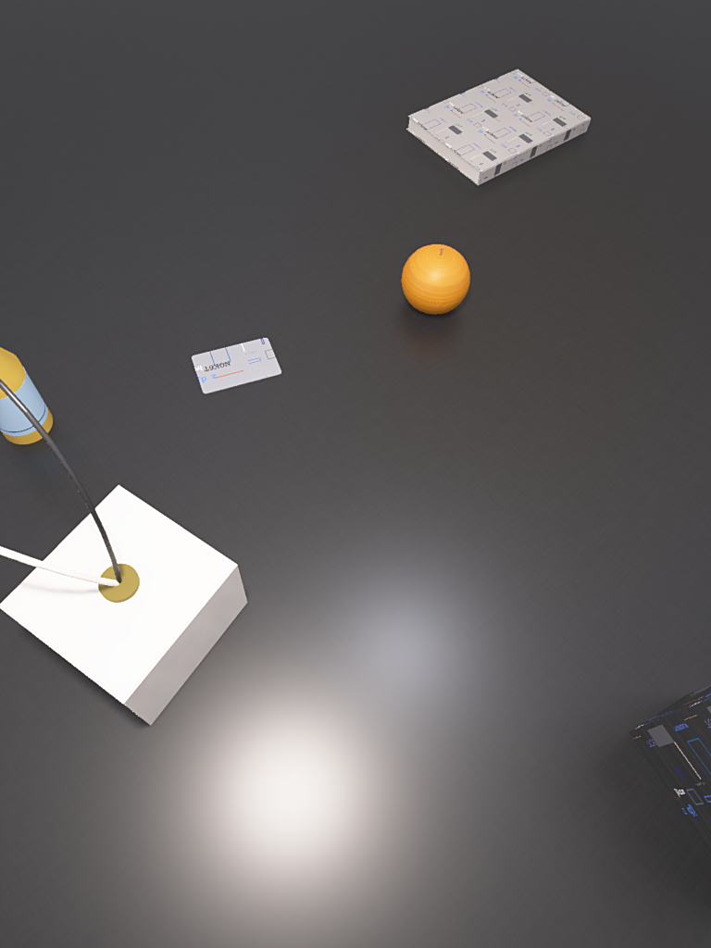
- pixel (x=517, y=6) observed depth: 113.7 centimeters
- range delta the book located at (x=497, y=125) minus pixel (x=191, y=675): 37.8 centimeters
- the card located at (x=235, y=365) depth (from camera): 71.1 centimeters
